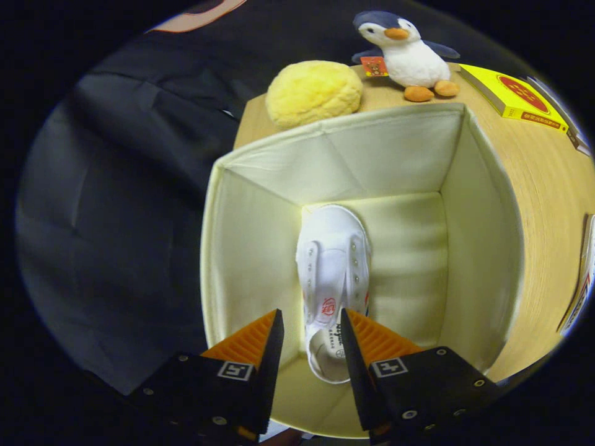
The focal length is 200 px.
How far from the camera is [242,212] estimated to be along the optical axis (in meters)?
0.169

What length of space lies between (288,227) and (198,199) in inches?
25.92

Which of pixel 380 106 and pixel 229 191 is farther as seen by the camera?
pixel 380 106

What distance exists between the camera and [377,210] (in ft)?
0.724

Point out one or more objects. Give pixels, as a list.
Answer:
- open storage box (481, 204)
- yellow flat box (512, 96)
- wooden table (550, 179)

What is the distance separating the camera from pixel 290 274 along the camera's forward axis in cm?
22.9

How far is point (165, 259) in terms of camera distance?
1.888 feet

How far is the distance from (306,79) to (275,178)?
18.6 centimetres

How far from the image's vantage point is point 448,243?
0.589 feet

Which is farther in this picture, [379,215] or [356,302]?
[379,215]

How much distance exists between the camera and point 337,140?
11.9cm

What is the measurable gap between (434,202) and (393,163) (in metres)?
0.096

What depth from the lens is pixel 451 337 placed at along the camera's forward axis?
4.98 inches

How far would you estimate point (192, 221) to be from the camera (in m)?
0.709

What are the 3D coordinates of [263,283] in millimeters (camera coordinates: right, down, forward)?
(-33, 66, 184)

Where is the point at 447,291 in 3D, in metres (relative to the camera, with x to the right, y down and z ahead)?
(0.172, 0.089, 0.174)

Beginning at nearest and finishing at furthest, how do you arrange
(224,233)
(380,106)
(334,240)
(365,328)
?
(365,328) → (224,233) → (334,240) → (380,106)

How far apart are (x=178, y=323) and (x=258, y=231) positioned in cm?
64.2
